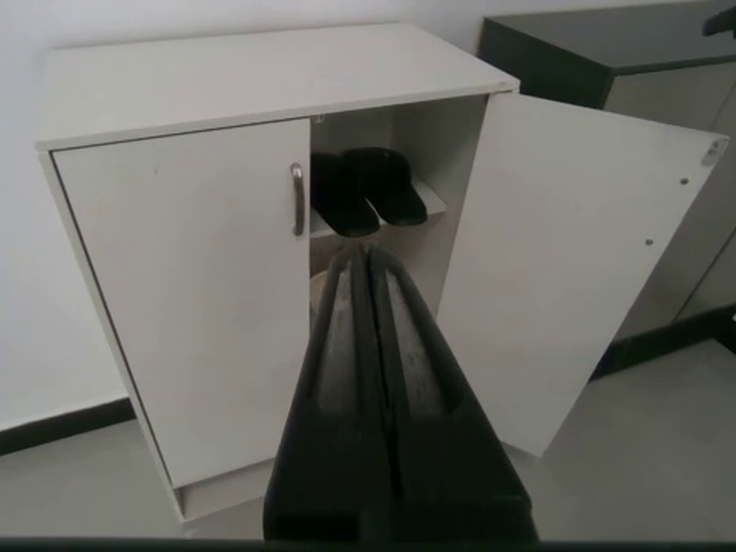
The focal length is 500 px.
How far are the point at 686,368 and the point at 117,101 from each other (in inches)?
65.68

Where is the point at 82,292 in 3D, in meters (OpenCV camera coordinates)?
(-0.530, 0.030, 0.880)

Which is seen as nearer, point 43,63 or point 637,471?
point 43,63

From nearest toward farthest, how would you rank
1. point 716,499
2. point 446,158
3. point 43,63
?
point 43,63 < point 446,158 < point 716,499

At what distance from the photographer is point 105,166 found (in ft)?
1.608

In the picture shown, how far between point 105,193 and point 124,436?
0.803 metres

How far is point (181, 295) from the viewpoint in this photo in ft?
2.101

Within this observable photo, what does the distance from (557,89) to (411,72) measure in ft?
1.104

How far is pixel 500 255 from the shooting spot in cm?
83.5

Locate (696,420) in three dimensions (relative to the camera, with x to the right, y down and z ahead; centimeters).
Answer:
(90.2, 40.0, 143.8)

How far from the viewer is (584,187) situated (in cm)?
73.2

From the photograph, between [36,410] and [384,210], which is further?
[36,410]

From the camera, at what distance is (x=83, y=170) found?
0.481 meters

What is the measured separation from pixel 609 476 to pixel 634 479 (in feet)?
0.203

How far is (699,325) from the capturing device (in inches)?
61.77

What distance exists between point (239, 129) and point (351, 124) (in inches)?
16.25

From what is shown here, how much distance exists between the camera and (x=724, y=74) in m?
0.843

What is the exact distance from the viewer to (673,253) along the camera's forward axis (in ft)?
3.841

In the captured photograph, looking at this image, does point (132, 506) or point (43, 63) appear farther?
point (132, 506)

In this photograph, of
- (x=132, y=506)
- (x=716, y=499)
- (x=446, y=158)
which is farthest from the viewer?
(x=716, y=499)

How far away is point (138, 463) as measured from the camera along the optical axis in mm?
1065

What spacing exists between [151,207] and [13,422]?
31.35 inches

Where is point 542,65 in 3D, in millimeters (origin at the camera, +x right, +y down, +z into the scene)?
(299, -365, 892)
